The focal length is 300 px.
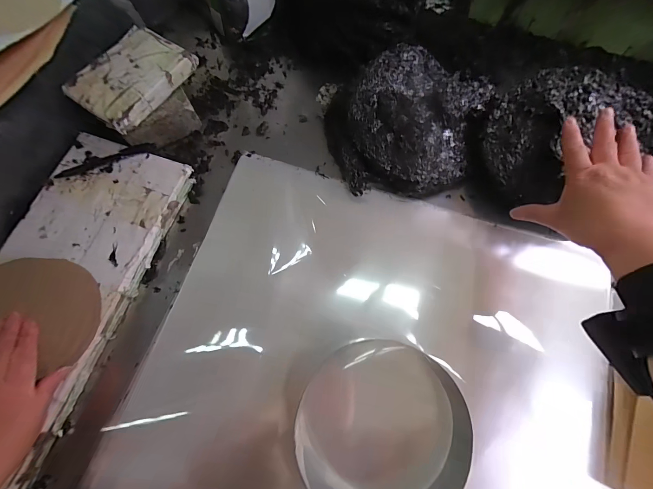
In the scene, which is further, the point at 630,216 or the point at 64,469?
the point at 64,469

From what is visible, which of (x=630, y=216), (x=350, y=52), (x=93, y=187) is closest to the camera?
(x=630, y=216)

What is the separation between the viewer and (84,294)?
358mm

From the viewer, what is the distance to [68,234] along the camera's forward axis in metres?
0.39

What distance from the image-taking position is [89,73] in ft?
1.29

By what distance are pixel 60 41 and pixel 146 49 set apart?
0.301 ft

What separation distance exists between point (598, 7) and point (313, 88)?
1.460 feet

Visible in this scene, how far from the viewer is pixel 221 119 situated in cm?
46.9

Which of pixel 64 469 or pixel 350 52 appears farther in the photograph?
pixel 350 52

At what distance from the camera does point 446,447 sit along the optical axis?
0.33 metres

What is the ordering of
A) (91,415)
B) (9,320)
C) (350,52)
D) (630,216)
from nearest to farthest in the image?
(630,216) → (9,320) → (91,415) → (350,52)

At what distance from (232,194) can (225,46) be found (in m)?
0.29

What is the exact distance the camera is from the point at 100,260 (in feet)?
1.24

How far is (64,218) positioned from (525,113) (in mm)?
617

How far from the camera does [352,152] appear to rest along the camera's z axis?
41.9 cm

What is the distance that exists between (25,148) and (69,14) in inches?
7.05

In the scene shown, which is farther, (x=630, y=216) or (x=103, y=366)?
(x=103, y=366)

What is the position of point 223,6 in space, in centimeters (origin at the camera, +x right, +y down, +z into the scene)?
(-15.4, -35.6, 45.4)

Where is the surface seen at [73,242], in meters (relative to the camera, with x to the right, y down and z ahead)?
(-0.321, -0.002, 0.386)

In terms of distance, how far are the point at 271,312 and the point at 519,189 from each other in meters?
0.36

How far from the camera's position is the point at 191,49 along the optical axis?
0.51 metres

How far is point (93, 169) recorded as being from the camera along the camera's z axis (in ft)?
1.37

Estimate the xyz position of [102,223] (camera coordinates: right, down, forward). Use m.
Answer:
(-0.293, -0.027, 0.397)
